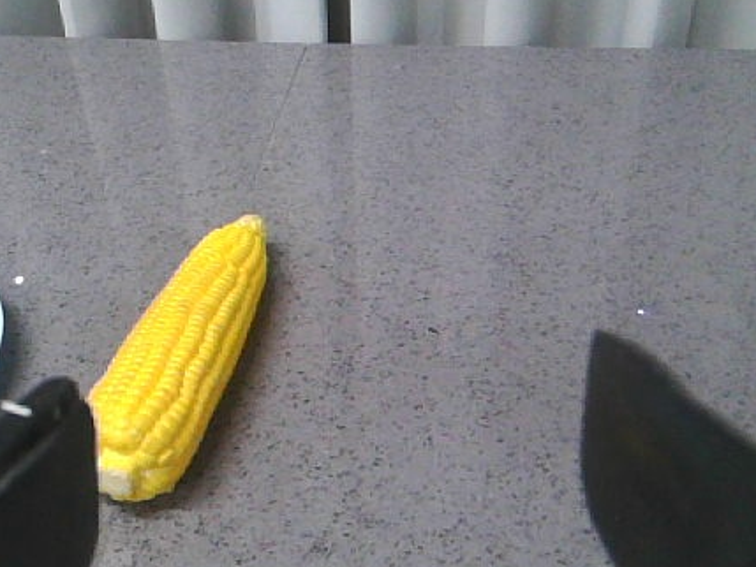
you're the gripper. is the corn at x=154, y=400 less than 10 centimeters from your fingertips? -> nope
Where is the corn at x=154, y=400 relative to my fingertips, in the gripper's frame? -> left: 7.3 centimeters; down: 12.6 centimeters; forward: 19.6 centimeters
